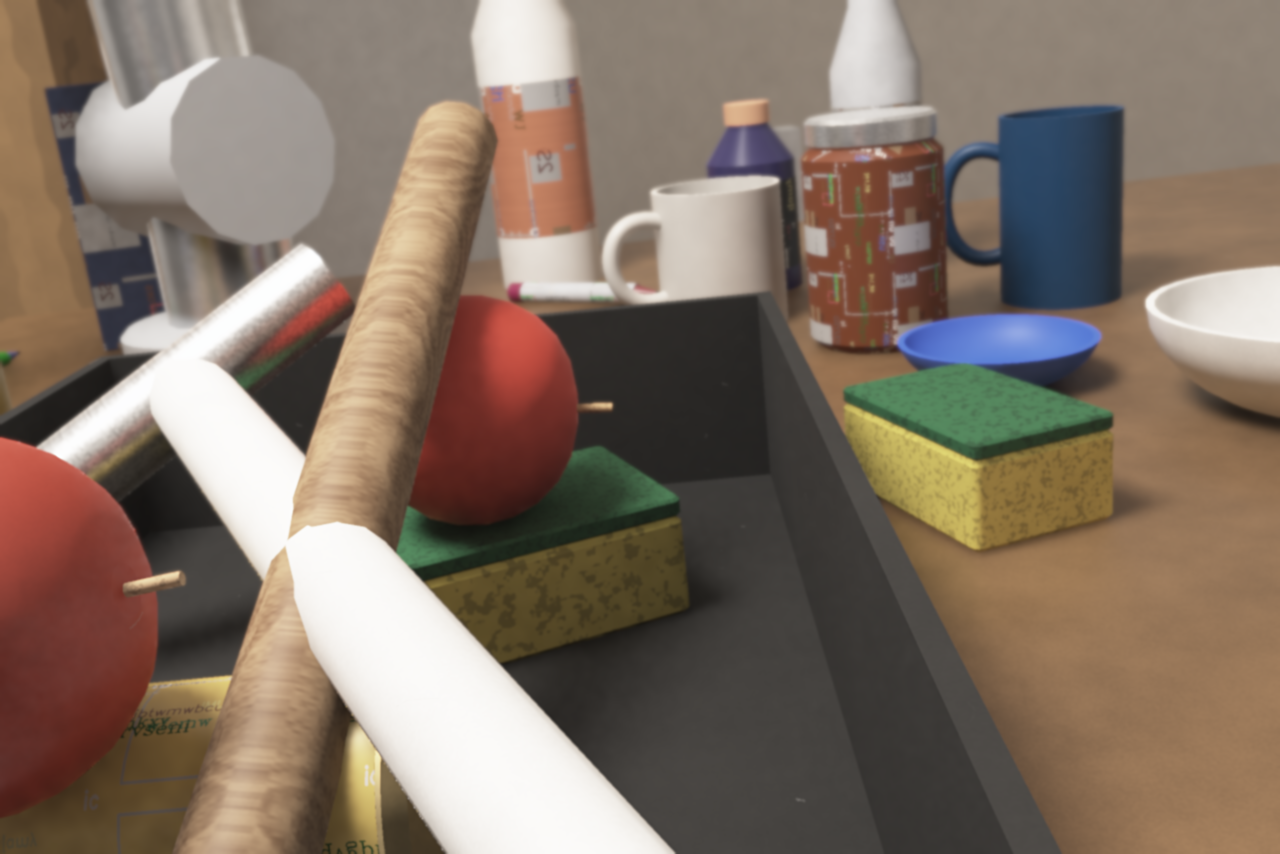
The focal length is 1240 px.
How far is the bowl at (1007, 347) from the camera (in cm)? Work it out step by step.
True size ≈ 9.1 cm
Opposite edges: (900, 337), (1089, 356)
Apparent size = √((1089 - 900)² + (356 - 337)²) = 190 px
Distance = focal length · true size / apparent size = 1240 · 9.1 / 190 = 59.4 cm
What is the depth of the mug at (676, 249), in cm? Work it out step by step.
True size ≈ 10.6 cm
Opposite edges: (604, 249), (783, 249)
Apparent size = 783 - 604 = 179 px
Distance = focal length · true size / apparent size = 1240 · 10.6 / 179 = 73.4 cm
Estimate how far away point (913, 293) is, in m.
0.65
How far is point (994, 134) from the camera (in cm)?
301.0
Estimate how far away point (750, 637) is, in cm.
36.1
